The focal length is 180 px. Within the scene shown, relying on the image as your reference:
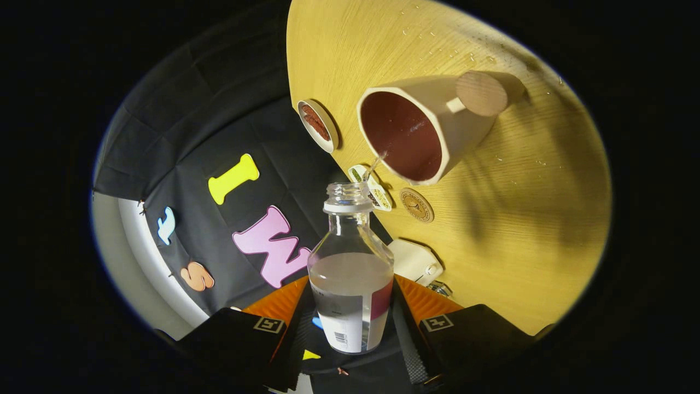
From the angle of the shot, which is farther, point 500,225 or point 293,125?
point 293,125

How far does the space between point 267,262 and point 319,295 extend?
740 millimetres

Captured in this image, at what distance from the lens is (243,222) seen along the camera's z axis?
0.709m

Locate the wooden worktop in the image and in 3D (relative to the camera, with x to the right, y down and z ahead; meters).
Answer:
(492, 229), at (0.227, 0.048, 0.231)

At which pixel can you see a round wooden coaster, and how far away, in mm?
(416, 206), 388 mm

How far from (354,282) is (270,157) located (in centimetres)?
83.2

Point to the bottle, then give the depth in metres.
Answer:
(351,268), 0.105 metres

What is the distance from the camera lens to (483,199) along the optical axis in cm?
21.7

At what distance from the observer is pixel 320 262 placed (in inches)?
4.42

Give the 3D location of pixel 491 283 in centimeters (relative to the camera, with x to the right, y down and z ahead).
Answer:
(33.7, 22.4, 30.3)

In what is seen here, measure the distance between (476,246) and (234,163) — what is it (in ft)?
3.327

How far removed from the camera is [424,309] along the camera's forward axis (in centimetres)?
8.7

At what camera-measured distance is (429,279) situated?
1.353 ft

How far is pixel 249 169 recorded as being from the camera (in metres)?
0.740

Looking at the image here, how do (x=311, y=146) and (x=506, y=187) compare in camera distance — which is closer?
(x=506, y=187)

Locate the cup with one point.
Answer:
(424,128)

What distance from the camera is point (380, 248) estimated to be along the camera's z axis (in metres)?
0.119

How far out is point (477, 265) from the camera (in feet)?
1.071

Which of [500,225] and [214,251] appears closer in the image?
[500,225]

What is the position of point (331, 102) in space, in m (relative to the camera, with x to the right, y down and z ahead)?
(-0.060, -0.294, 0.380)

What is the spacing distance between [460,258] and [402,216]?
219 millimetres

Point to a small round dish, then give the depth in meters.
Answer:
[317, 125], 0.548 meters
